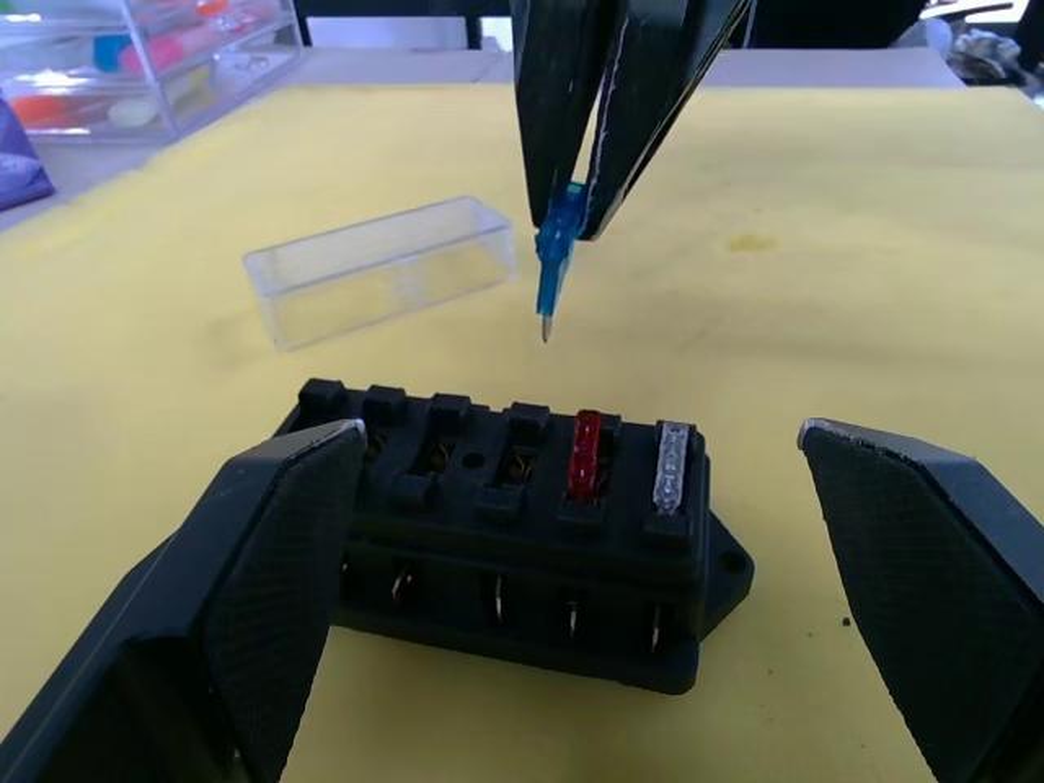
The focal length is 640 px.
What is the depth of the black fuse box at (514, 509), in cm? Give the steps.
Actual span ~ 5.0 cm
Endpoints: (493, 657), (529, 405)
Span in the image = sqrt((529 - 493)**2 + (657 - 405)**2) = 255 px
Depth = focal length * actual span / span in the image = 640 * 5.0 / 255 = 12.5 cm
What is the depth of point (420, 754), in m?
0.109
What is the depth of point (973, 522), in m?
0.066
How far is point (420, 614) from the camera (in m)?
0.125
